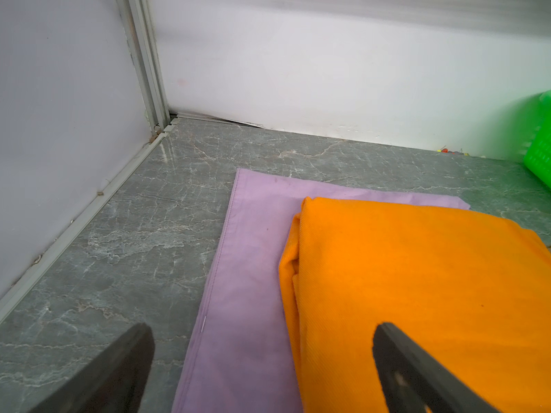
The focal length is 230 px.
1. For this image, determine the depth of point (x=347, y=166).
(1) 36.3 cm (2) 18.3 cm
1
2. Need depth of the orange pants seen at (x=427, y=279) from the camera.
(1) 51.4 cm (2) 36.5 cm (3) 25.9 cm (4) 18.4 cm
4
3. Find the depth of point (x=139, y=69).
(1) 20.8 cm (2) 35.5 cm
2
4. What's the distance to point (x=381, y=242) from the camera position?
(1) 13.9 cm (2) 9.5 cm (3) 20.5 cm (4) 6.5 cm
3
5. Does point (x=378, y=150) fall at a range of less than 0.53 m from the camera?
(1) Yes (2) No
1
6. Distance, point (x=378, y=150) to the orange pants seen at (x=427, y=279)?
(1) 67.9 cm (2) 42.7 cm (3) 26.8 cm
3
